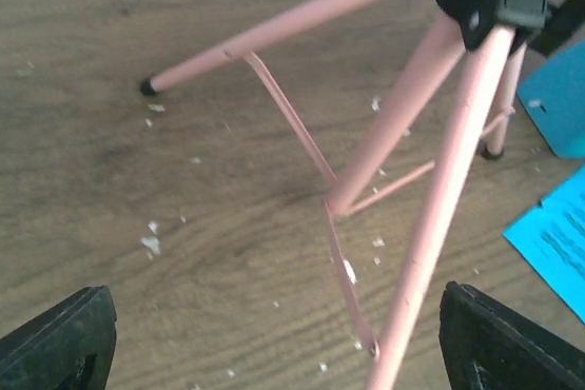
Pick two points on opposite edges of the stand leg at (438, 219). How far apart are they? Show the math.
Actual span ≈ 1.2 cm
Edge pixels: (421, 214), (449, 223)
Span in pixels = √((449 - 421)² + (223 - 214)²) = 29 px
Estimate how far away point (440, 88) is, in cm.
49.1
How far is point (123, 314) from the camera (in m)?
0.304
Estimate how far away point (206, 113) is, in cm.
41.3
